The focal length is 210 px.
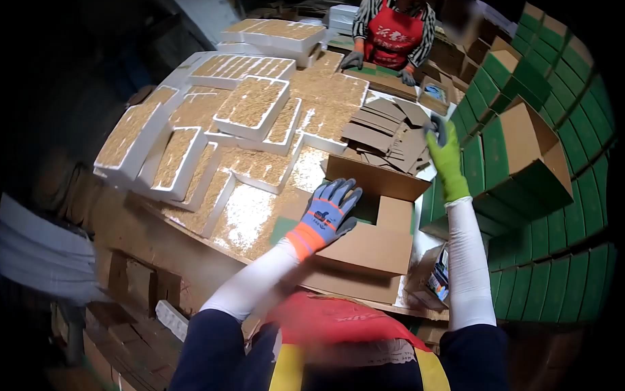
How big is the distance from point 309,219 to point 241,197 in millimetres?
389

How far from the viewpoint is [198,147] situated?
583 millimetres

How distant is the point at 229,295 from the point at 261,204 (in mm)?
424

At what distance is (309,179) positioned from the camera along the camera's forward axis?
2.476ft

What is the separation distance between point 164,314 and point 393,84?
184.5 centimetres

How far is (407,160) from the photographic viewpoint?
692 millimetres

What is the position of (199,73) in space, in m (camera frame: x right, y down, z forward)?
(-0.583, -0.639, 0.827)

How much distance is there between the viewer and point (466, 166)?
0.476m

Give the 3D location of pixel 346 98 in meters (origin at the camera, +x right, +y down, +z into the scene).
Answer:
(0.154, -0.427, 0.843)

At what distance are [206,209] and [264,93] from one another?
434 millimetres

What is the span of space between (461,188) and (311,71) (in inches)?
35.88

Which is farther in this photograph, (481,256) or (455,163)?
(455,163)

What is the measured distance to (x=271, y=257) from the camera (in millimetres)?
374

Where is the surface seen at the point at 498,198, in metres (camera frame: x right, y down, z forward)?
(0.480, 0.007, 0.373)

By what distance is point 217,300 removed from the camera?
0.972 ft

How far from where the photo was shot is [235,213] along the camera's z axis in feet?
2.268

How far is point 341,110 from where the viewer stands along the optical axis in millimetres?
808

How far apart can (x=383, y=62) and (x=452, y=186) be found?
1148mm

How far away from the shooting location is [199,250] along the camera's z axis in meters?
1.652
